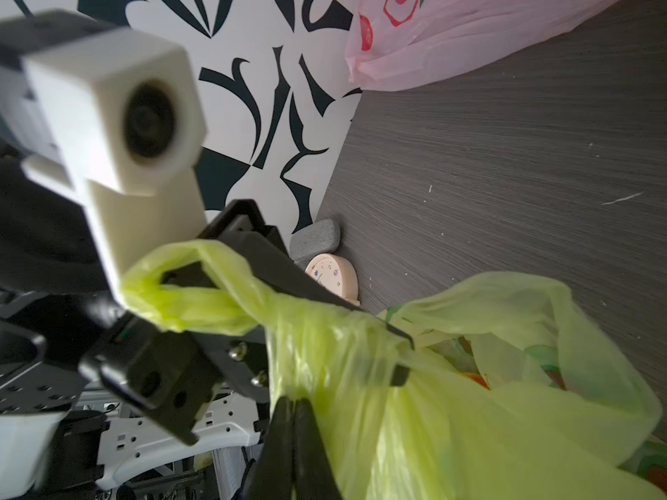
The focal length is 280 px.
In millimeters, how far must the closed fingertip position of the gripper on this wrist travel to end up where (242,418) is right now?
326

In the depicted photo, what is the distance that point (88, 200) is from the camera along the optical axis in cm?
7.3

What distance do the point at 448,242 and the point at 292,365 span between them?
339 mm

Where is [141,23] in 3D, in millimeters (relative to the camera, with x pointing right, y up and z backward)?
(-295, 325, -400)

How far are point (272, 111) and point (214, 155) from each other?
0.472 ft

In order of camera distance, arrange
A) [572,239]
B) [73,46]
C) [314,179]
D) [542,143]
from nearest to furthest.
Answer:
[73,46], [572,239], [542,143], [314,179]

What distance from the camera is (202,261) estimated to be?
0.319 ft

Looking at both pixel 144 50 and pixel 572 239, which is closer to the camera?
pixel 144 50

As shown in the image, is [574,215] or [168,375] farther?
[574,215]

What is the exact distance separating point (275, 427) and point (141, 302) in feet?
0.182

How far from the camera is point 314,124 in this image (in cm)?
61.7

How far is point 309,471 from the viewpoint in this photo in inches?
2.56

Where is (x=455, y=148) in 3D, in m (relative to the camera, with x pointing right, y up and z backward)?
(0.161, 0.127, -0.398)

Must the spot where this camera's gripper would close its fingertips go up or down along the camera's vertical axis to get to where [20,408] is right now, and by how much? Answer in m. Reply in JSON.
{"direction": "down", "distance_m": 0.053}

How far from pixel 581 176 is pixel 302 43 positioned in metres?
0.492

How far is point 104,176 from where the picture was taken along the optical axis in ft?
0.216

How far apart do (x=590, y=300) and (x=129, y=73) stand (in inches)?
14.02

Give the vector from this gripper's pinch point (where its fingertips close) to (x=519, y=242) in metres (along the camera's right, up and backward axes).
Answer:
(0.206, 0.058, -0.230)

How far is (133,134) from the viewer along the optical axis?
6.6 cm

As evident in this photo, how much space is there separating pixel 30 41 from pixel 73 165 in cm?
2.7

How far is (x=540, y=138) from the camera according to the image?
12.84 inches

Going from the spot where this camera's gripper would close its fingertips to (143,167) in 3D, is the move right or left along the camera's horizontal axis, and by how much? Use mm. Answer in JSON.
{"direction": "left", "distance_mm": 41}

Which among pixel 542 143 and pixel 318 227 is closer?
pixel 542 143

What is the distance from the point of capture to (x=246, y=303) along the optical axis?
92 mm

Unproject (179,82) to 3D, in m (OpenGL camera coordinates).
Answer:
(-0.042, 0.042, -0.072)

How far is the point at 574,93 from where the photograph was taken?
0.310 metres

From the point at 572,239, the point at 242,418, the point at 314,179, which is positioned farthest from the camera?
the point at 314,179
